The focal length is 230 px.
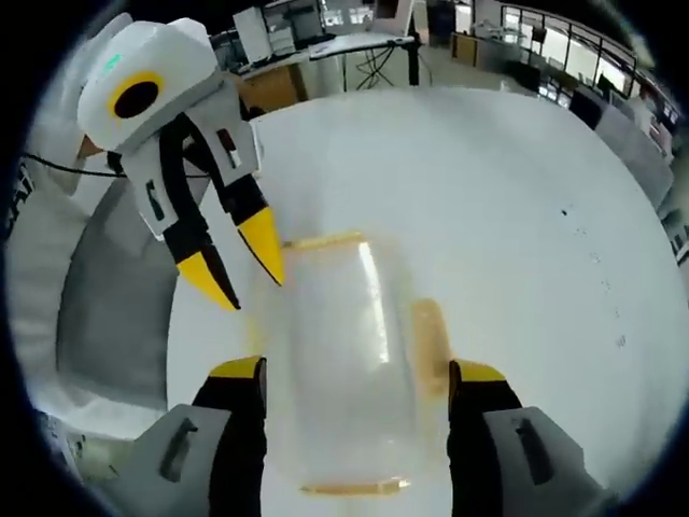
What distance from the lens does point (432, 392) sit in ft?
0.54

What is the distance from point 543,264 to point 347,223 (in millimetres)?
241

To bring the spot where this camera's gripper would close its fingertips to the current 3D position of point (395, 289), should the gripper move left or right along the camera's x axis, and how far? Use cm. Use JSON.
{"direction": "right", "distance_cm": 2.9}

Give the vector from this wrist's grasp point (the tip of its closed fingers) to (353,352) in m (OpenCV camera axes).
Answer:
(-0.011, 0.026, 0.065)

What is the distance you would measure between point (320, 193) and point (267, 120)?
1.239 ft

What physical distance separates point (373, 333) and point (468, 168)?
26.5 centimetres

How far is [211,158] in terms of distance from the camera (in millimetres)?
99

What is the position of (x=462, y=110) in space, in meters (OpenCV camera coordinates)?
(0.241, -0.335, 0.379)

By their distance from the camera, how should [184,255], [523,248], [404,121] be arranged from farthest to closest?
[404,121] > [523,248] > [184,255]

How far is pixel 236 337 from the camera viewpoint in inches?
8.46

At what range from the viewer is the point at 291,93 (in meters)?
1.41

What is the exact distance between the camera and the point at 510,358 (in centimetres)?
16.2

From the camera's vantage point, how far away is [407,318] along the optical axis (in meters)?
0.20

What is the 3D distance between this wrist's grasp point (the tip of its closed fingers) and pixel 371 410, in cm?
8.2

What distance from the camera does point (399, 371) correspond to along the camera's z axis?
17.9 cm

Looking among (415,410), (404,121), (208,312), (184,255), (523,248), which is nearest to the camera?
(184,255)

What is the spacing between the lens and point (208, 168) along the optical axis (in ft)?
0.34

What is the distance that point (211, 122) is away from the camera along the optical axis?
0.09 metres

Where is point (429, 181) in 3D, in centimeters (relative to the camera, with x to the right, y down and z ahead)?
(10.0, -10.7, 27.8)

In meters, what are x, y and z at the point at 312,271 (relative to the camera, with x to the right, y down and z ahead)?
(-0.043, 0.010, 0.239)

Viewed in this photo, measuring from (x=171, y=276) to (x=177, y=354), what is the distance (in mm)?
128

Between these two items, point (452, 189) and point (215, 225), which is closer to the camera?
point (452, 189)

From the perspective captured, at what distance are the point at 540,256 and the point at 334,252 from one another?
0.808 feet

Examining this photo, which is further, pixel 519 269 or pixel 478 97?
pixel 478 97

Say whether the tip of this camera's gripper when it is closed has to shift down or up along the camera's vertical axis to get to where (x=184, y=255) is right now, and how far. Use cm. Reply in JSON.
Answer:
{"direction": "up", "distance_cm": 5.9}

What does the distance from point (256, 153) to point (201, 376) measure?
9.60 inches

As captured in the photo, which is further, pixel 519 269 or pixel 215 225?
pixel 215 225
